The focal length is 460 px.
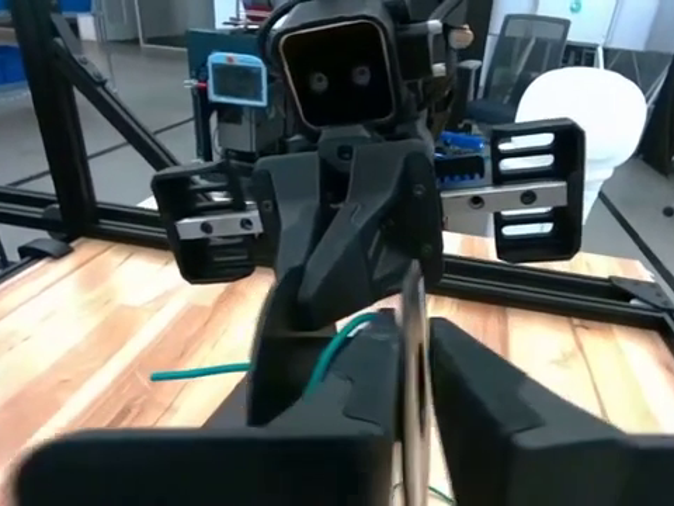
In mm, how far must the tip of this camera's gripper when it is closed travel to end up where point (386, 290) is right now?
53

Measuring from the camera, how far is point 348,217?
0.152 meters

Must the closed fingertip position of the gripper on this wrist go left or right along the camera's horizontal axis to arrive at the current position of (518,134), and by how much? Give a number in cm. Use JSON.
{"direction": "right", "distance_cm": 5.3}

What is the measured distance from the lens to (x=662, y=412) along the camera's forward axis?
1.246 feet

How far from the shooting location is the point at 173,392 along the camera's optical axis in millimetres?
386

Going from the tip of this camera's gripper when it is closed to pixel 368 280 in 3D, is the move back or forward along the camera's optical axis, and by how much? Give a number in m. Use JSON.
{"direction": "forward", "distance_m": 0.041}

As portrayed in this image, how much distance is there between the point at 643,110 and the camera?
1.430 meters

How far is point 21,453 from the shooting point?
33.2cm

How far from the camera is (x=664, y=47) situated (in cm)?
369.3

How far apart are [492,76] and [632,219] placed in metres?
1.464

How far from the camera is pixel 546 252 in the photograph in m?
0.188

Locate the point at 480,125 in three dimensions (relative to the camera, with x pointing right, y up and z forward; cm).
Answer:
(93.3, 82.3, 287.8)

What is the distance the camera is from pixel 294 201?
6.72 inches

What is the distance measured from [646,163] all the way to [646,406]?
4471 mm

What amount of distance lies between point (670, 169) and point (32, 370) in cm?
458.2

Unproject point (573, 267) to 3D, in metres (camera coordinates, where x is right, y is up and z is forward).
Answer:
(0.320, -0.020, 0.590)

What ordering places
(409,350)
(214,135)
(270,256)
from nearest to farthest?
1. (409,350)
2. (270,256)
3. (214,135)

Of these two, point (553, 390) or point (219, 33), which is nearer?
point (553, 390)

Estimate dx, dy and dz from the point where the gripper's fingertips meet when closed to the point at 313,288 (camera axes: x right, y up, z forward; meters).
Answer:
(-0.025, 0.009, 0.018)

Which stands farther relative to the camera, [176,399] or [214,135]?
[214,135]

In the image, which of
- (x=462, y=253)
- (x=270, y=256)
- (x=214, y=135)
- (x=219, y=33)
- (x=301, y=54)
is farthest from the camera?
(x=214, y=135)

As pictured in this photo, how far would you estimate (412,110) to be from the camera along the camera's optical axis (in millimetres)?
201

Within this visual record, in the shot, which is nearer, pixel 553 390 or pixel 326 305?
pixel 326 305

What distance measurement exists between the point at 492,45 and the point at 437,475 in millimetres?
3709

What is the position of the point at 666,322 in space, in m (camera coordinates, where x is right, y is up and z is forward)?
(0.365, -0.077, 0.473)

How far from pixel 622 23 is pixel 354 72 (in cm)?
477.4

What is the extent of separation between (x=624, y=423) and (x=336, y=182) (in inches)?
13.78
